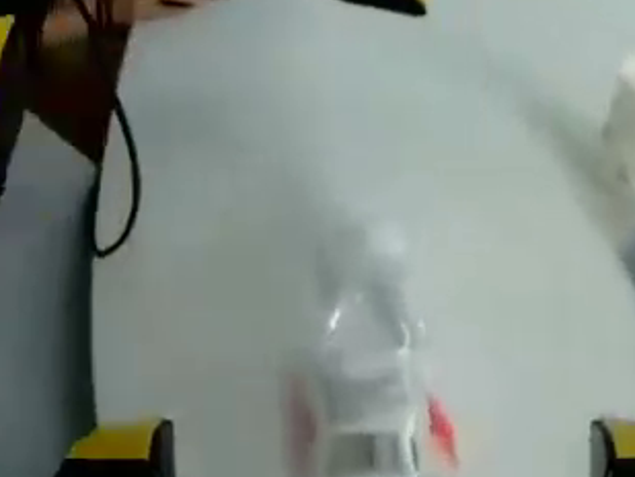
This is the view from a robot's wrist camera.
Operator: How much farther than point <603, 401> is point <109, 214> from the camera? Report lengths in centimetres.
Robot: 9.6 cm
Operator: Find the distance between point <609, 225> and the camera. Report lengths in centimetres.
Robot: 23.0 cm
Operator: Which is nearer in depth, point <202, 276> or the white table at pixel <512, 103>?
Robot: Point <202, 276>
